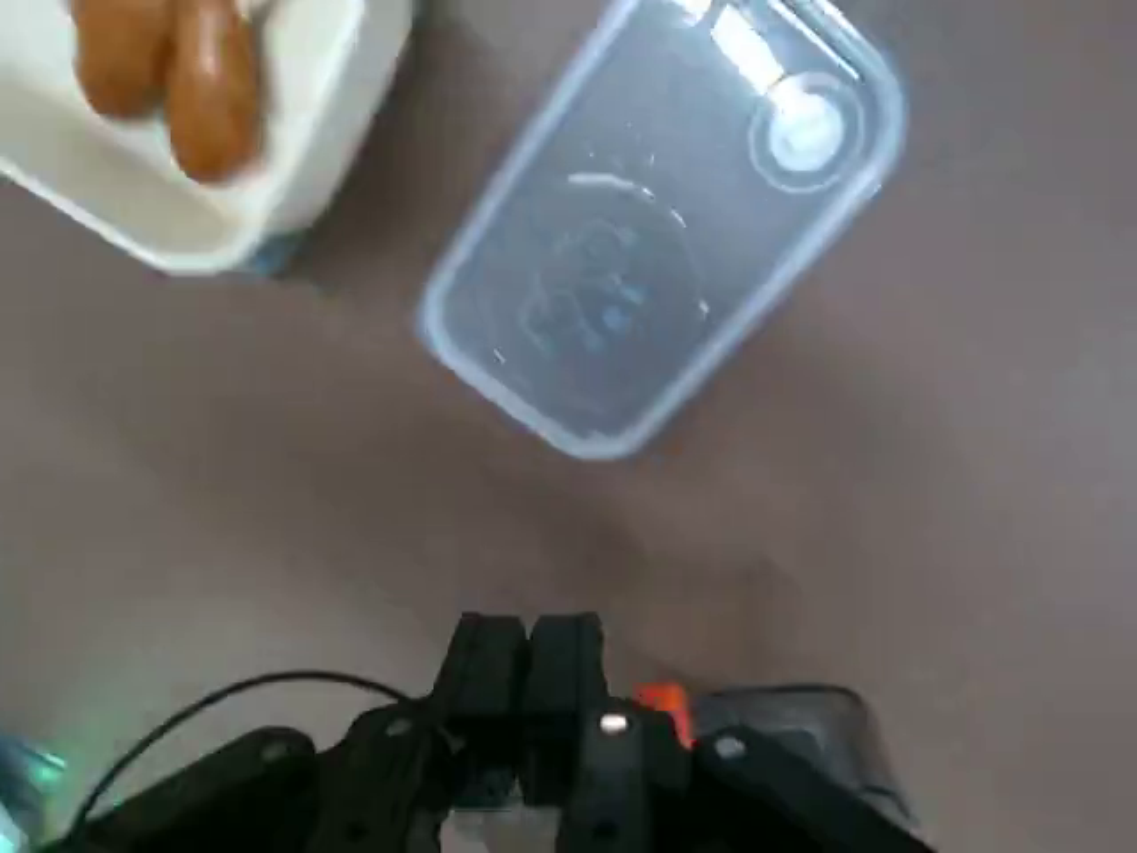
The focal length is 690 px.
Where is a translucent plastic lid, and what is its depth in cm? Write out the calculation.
Location: (713, 137)
Edges: (539, 114), (785, 293)
Apparent size = sqrt((785 - 539)**2 + (293 - 114)**2) = 304 px
Physical size ~ 11.7 cm
Depth = focal length * physical size / apparent size = 690 * 11.7 / 304 = 26.6 cm
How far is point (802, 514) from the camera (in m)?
0.310
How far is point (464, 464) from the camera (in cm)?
32.1
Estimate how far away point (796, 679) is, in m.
0.347
